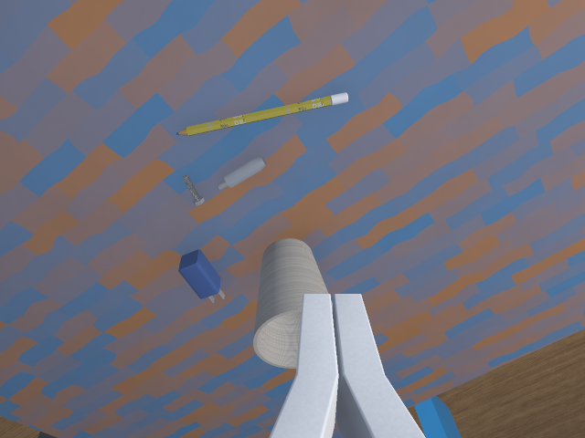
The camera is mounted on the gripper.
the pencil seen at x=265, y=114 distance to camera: 329 millimetres
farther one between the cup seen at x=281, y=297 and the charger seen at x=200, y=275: the charger
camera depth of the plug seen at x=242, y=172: 354 millimetres
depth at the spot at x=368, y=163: 374 millimetres
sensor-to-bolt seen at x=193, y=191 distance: 364 millimetres
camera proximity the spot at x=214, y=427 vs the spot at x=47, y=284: the spot at x=47, y=284
